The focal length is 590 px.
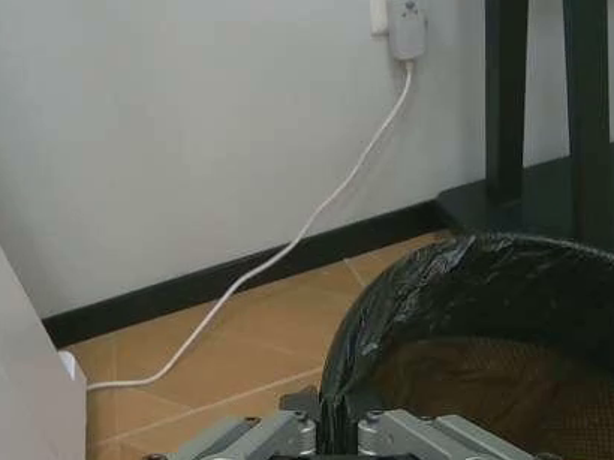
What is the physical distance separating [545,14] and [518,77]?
181 mm

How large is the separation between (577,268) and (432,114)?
67.6 centimetres

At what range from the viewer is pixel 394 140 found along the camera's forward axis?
93.9cm

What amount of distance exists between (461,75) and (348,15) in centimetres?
21.1

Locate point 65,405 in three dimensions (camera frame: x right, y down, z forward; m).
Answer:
(-0.273, 0.198, 0.645)

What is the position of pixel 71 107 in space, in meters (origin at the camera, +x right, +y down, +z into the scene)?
(-0.311, -0.161, 0.778)

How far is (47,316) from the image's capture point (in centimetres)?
90.6

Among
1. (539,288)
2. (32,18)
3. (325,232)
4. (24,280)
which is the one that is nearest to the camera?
(539,288)

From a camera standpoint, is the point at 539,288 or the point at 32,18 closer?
the point at 539,288

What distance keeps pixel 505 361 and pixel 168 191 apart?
0.647 meters

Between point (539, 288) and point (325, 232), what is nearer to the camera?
point (539, 288)

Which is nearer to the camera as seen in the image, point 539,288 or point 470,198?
point 539,288

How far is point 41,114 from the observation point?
77.2 cm

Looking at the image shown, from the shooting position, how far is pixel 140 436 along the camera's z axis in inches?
29.19

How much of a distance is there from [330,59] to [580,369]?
63.4 cm

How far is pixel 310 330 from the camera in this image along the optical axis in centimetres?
86.7

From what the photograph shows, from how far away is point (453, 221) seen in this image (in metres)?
0.906

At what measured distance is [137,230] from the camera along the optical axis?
88.4 centimetres

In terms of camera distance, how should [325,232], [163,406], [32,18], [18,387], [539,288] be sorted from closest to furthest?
[539,288]
[18,387]
[32,18]
[163,406]
[325,232]

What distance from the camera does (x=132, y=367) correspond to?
2.814 feet

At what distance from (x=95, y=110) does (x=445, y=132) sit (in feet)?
1.745

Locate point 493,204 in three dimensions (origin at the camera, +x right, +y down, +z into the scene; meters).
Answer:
(0.286, -0.038, 0.909)

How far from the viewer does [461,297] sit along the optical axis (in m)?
0.293
